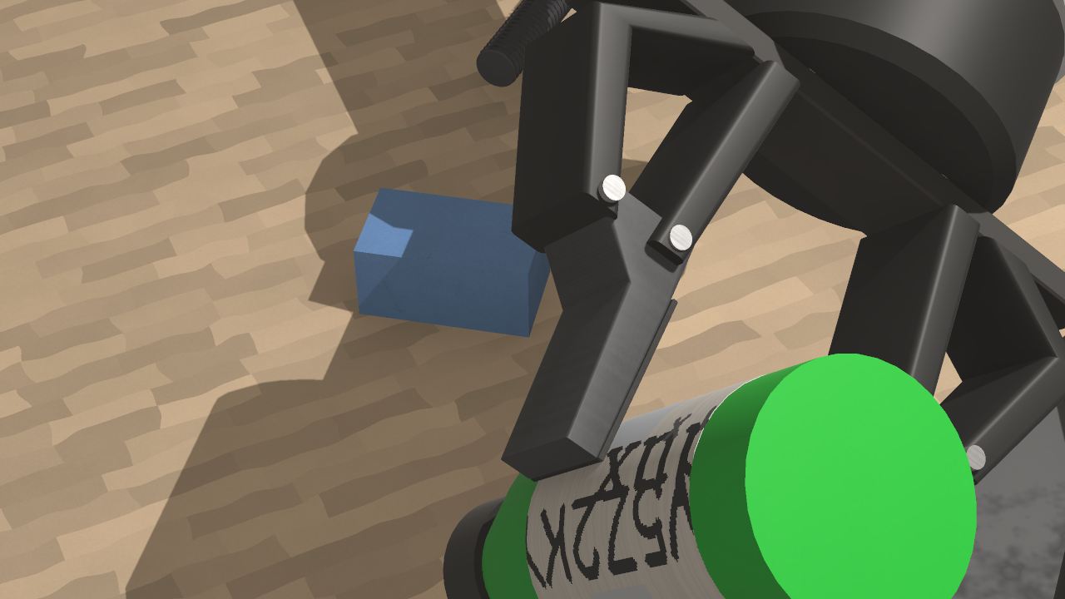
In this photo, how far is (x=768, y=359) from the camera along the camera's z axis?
2.138ft

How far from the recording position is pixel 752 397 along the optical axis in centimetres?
31.8

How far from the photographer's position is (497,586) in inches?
14.91

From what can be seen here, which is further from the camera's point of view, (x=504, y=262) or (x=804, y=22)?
(x=504, y=262)

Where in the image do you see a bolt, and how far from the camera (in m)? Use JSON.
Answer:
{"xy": [515, 36], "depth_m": 0.744}

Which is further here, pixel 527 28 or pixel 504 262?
pixel 527 28

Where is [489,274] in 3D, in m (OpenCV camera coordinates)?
(-0.013, -0.008, 0.646)

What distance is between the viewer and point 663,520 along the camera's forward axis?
12.83 inches

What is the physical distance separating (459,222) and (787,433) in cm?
35.6

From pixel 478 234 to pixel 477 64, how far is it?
10.6cm

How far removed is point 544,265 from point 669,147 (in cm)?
27.9

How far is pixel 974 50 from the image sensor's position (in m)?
0.381

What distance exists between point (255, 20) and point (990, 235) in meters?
0.444

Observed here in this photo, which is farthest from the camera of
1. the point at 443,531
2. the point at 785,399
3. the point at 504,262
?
the point at 504,262

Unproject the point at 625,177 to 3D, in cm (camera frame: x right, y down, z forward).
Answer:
(3.2, -4.2, 71.9)

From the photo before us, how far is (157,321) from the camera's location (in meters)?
0.669

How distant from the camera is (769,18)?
15.20 inches

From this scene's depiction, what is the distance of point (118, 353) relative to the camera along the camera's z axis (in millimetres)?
658
